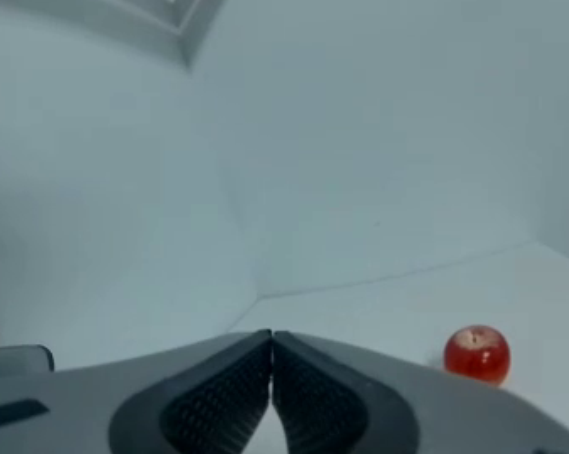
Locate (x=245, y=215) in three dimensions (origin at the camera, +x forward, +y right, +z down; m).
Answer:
(0.768, -0.118, -0.035)

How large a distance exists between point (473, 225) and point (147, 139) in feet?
2.708

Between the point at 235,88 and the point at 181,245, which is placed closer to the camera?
the point at 181,245

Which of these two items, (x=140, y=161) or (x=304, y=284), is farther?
(x=304, y=284)

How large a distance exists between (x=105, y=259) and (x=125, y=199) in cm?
13.5

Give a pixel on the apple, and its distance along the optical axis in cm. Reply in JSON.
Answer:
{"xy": [476, 355], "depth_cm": 23.7}

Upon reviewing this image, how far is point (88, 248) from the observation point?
39.6 centimetres

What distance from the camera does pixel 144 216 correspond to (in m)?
0.521

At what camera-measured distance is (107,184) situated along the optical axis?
17.73 inches

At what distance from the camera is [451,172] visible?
537mm

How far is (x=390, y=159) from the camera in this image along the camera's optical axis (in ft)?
1.914

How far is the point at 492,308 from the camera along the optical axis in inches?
14.79

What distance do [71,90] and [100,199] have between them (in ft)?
0.817

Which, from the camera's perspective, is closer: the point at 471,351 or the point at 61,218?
the point at 471,351

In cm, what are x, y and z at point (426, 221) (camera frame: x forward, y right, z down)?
(58.3, 34.7, -0.8)

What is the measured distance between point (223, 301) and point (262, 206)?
289 millimetres

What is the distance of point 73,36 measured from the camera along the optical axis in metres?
0.385

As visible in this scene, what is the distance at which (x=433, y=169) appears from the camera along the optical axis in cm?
55.2
